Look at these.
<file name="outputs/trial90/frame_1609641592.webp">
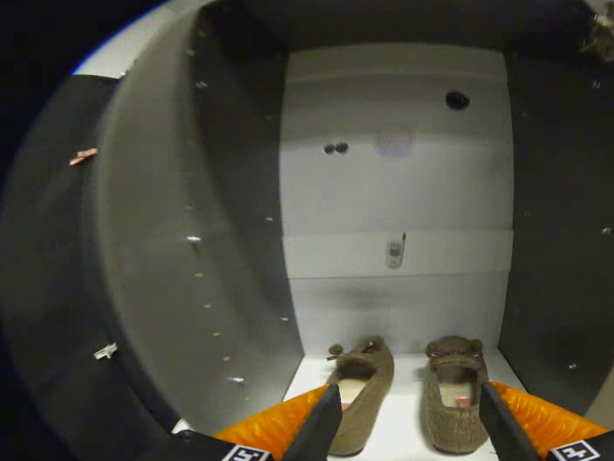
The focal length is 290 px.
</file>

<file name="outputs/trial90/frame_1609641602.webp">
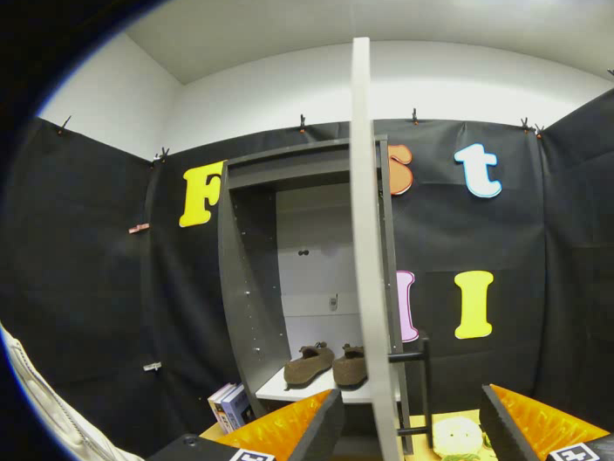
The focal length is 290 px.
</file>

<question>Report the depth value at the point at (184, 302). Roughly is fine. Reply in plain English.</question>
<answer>Somewhere near 106 cm.</answer>
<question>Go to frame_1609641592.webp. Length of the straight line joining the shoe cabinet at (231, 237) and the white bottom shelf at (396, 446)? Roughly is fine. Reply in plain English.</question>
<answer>About 32 cm, straight-line.</answer>
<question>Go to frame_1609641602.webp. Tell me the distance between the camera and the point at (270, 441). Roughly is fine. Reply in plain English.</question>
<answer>Around 8 cm.</answer>
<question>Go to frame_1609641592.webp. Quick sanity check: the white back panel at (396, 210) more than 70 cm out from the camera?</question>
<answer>no</answer>
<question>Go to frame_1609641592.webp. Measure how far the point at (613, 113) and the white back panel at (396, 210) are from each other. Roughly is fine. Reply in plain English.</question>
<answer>Roughly 30 cm in a straight line.</answer>
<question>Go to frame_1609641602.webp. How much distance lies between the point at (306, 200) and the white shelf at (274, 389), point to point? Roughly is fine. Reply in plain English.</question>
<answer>60 cm or so.</answer>
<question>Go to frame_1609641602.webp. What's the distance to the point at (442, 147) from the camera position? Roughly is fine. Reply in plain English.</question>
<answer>92 cm, roughly.</answer>
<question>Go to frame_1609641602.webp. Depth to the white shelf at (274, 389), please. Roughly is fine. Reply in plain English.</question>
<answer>56 cm from the camera.</answer>
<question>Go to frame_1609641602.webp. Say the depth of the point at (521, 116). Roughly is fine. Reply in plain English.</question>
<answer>Roughly 86 cm.</answer>
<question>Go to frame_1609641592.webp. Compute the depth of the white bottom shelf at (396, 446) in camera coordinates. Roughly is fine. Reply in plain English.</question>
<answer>22 cm from the camera.</answer>
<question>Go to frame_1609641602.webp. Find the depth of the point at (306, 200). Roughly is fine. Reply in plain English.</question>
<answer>Roughly 87 cm.</answer>
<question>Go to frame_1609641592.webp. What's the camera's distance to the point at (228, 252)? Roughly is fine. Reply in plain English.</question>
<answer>Roughly 28 cm from the viewpoint.</answer>
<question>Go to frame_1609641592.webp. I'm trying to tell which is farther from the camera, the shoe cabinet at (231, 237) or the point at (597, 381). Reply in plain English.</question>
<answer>Farther: the shoe cabinet at (231, 237)</answer>
